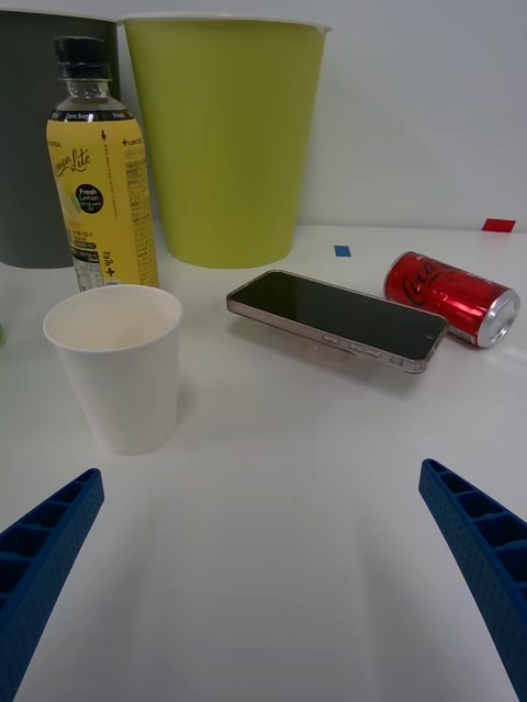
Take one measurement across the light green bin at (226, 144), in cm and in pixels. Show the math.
Physical size ≈ 22.6 cm
Edge pixels: (225, 19), (225, 268)
Size in the image = 268 - 19 = 249 px
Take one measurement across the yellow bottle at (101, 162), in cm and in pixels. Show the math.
Physical size ≈ 6.1 cm
Edge pixels: (53, 169), (145, 157)
Size in the image = √((145 - 53)² + (169 - 157)²) = 93 px
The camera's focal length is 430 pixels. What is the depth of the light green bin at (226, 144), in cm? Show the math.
Depth = focal length × physical size / size in the image = 430 × 22.6 / 249 = 39.0 cm
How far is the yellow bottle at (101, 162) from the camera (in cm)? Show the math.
Depth = focal length × physical size / size in the image = 430 × 6.1 / 93 = 28.2 cm
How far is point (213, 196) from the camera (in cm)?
44.1
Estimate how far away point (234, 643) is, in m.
0.175
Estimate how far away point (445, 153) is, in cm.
57.3
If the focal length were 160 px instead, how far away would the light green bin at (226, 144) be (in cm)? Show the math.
Depth = focal length × physical size / size in the image = 160 × 22.6 / 249 = 14.5 cm
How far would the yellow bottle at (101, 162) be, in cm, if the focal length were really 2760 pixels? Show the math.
Depth = focal length × physical size / size in the image = 2760 × 6.1 / 93 = 181.0 cm
